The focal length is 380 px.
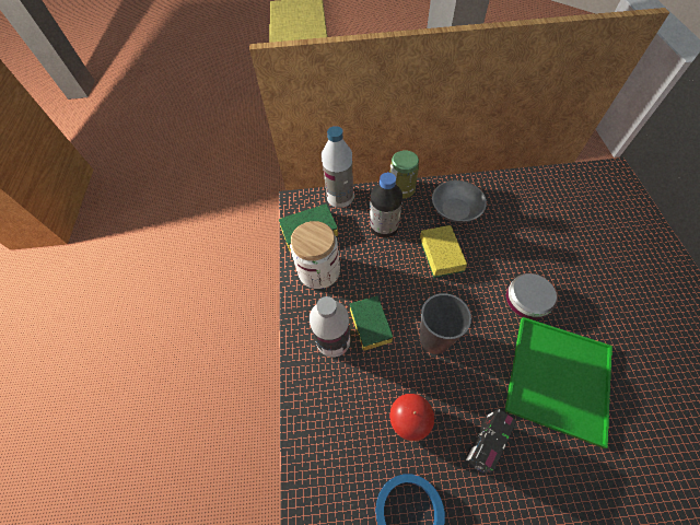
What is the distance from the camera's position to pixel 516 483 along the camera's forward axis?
577mm

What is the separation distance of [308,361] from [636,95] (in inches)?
85.53

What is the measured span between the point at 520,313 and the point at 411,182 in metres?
0.35

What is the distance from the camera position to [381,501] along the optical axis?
0.55m

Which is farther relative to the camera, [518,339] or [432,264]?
[432,264]

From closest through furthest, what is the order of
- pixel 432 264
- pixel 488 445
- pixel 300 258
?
pixel 488 445, pixel 300 258, pixel 432 264

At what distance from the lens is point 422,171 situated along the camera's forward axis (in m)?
1.11

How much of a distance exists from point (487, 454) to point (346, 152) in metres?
0.57

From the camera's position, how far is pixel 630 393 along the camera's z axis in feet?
2.10

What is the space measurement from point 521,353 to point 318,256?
15.78 inches

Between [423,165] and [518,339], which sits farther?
[423,165]

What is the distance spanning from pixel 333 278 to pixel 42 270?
180.2 centimetres

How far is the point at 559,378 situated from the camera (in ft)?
2.14

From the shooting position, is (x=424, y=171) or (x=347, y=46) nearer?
(x=347, y=46)

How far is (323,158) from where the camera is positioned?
76.3 centimetres

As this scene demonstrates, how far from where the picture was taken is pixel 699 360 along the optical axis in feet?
2.18

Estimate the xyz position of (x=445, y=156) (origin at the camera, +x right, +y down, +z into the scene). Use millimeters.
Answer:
(270, -298, 1067)

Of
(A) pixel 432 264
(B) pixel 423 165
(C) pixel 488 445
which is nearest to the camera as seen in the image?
(C) pixel 488 445

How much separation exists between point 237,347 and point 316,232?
3.523 ft

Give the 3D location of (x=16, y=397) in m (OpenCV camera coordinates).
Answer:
(-1.330, 0.539, 1.510)

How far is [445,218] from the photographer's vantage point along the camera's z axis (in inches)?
31.72

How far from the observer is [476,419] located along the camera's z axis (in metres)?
0.63

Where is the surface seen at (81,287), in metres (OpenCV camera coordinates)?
(-1.252, 0.115, 1.763)
